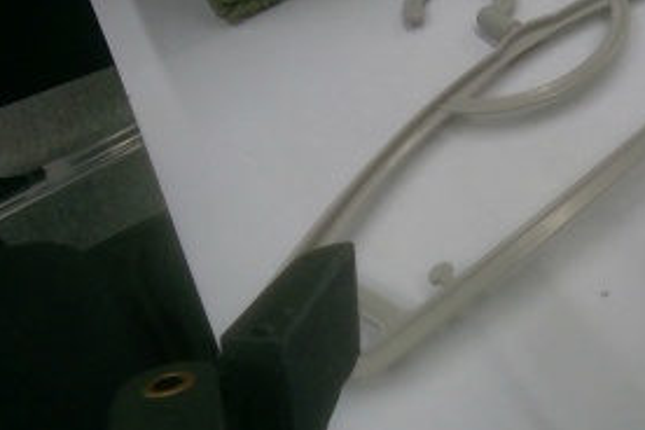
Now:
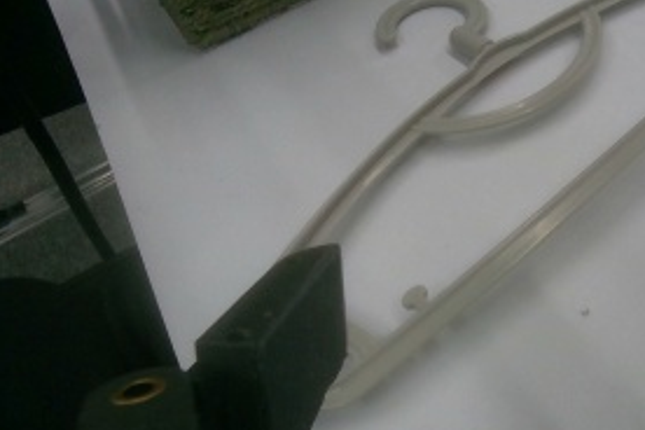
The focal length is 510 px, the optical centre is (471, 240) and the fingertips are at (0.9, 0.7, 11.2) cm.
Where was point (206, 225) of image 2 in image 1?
[237, 197]
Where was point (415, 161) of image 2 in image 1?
[442, 140]
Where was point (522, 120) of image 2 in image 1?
[547, 103]
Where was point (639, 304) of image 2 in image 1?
out of view
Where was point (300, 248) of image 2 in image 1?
[319, 240]
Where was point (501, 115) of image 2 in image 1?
[526, 98]
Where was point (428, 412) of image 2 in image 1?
[451, 384]
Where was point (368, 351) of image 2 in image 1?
[394, 323]
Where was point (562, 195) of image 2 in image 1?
[581, 183]
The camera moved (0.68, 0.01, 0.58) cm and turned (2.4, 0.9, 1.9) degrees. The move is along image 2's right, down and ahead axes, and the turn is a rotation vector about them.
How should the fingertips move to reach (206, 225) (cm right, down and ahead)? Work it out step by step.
Match in image 1: (237, 197)
Lens distortion: small
Corrected for the turn = (237, 197) rotated by (-2.4, -0.9, -1.9) degrees = (227, 226)
Shift in x = 227 - 206 = 21 px
Pixels from centre = 227 - 471 = -244 px
Depth = (focal length × move right - pixels from centre × move ahead) / shift = (510 × 0.68 - (-244) × 0.58) / 21 = (346.8 - (-141.52)) / 21 = 488.32 / 21 = 23.3 cm
Right of the camera = (x - centre x) × depth / focal length = (206 - 471) × 23.3 / 510 = -12.1 cm
Down from the camera = (y - centre y) × depth / focal length = (225 - 240) × 23.3 / 510 = -0.7 cm
Offset = (right, down, depth) - fingertips = (-12.1, -0.7, 23.3) - (0.9, 0.7, 11.2) = (-13.0, -1.4, 12.1) cm
Between the fingers? no
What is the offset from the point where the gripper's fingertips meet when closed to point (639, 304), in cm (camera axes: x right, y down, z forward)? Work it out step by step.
Match in image 1: out of view, so can't triangulate
Depth ≈ 19.0 cm
Right of the camera = (x - centre x) × depth / focal length = (639 - 471) × 19.0 / 510 = 6.3 cm
Down from the camera = (y - centre y) × depth / focal length = (304 - 240) × 19.0 / 510 = 2.4 cm
Offset = (right, down, depth) - fingertips = (6.3, 2.4, 19.0) - (0.9, 0.7, 11.2) = (5.4, 1.7, 7.8) cm
Between the fingers? no
